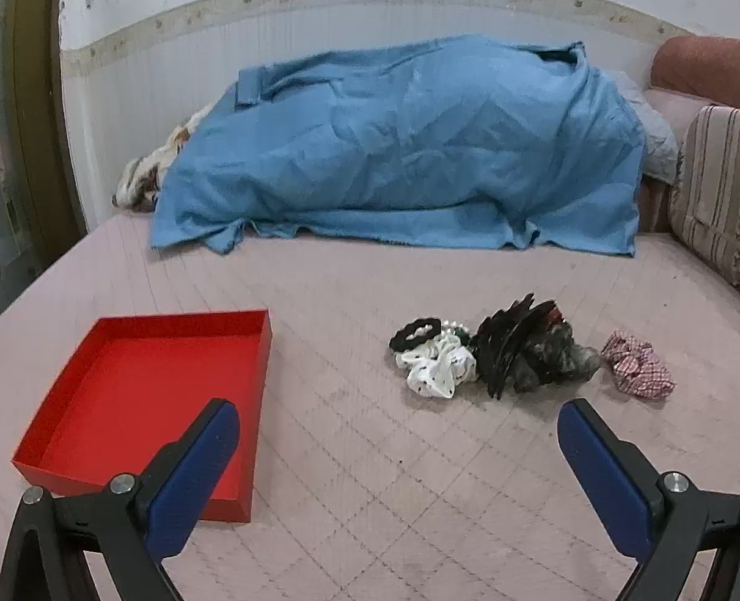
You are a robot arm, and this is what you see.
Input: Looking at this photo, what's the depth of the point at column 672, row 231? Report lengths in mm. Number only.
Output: 667
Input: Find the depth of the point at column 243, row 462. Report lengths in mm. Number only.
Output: 246
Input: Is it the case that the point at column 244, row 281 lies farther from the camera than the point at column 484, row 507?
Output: yes
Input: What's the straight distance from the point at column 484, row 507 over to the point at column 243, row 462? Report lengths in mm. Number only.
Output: 178
